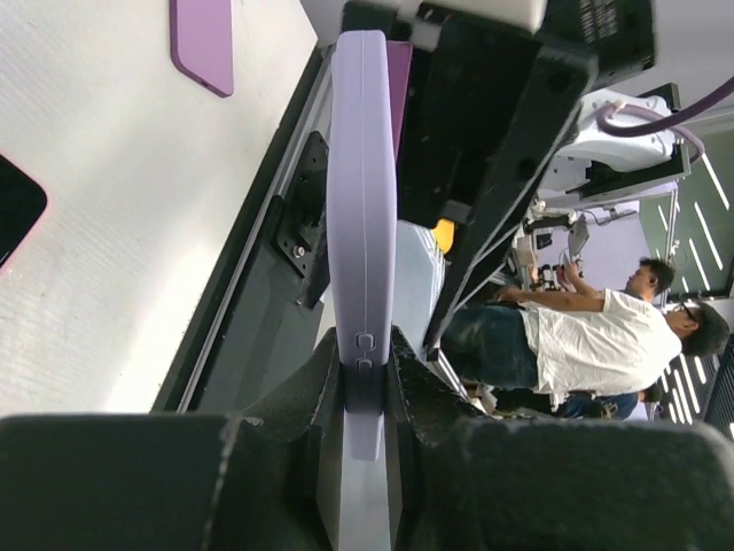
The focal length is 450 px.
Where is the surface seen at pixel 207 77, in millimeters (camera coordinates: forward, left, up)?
(406, 148, 186)

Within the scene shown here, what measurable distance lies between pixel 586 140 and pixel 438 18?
233 millimetres

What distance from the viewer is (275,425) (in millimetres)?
72

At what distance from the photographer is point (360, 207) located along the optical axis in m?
0.08

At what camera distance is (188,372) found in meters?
0.36

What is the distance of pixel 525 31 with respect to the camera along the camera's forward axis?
0.17 metres

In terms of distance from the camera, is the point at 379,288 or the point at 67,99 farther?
the point at 67,99

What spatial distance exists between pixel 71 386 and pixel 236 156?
0.850 ft

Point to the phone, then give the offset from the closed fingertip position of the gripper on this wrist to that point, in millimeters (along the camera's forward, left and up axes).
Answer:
(360, 195), offset (-71, 0, 32)

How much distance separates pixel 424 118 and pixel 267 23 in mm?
429

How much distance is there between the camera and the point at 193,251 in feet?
1.23

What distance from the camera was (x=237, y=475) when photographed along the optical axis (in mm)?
38

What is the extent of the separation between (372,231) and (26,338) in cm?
26.1

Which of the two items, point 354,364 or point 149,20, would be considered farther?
point 149,20

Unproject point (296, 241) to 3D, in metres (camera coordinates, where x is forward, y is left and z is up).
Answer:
(0.505, 0.083, 0.046)

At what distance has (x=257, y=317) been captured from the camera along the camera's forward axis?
435mm

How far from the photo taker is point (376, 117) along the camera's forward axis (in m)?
0.09

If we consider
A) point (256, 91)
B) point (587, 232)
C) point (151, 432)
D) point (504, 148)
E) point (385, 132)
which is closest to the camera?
point (151, 432)
